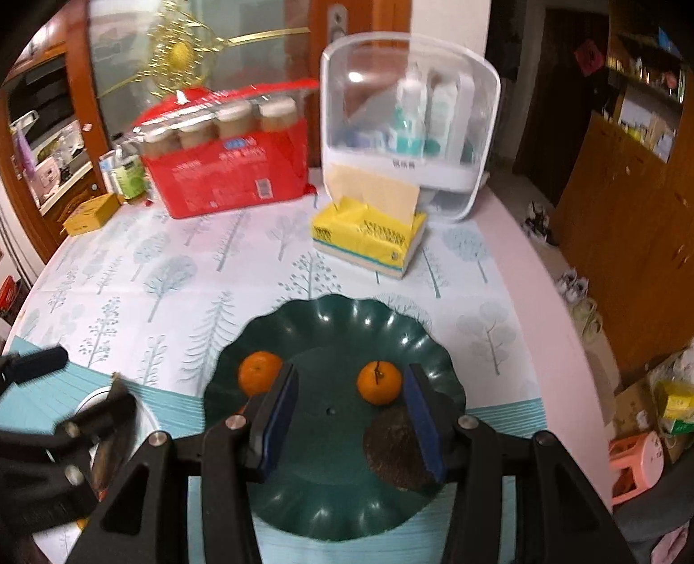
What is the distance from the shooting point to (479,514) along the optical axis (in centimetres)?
3.8

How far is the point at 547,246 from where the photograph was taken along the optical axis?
61.31 inches

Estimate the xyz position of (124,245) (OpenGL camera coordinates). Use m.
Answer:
(-0.441, 0.081, -0.408)

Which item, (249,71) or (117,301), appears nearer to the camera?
(117,301)

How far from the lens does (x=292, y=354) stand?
26.7 centimetres

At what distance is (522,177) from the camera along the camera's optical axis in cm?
235.7

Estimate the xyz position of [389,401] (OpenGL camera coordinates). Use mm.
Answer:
(36, -102, -218)

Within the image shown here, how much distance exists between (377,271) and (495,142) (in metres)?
3.001

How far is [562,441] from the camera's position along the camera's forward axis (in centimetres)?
19.1

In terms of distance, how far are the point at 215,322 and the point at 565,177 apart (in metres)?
2.684

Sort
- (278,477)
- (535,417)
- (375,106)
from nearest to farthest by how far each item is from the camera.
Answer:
1. (278,477)
2. (535,417)
3. (375,106)

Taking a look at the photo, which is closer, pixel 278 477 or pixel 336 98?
pixel 278 477

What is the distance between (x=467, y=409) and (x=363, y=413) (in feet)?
0.346

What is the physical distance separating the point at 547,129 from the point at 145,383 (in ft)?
10.277

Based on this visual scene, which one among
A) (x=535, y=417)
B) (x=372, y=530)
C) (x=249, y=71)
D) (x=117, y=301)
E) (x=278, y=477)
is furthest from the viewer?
(x=249, y=71)

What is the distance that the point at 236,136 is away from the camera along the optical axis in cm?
34.9

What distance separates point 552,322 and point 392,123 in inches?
14.95

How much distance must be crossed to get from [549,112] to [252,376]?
3055 millimetres

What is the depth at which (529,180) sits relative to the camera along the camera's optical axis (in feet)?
7.535

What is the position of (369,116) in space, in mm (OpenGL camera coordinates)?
(38, 287, -411)

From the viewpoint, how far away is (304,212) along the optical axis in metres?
0.448

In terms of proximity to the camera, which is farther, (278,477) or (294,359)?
(294,359)

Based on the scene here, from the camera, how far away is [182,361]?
261 mm
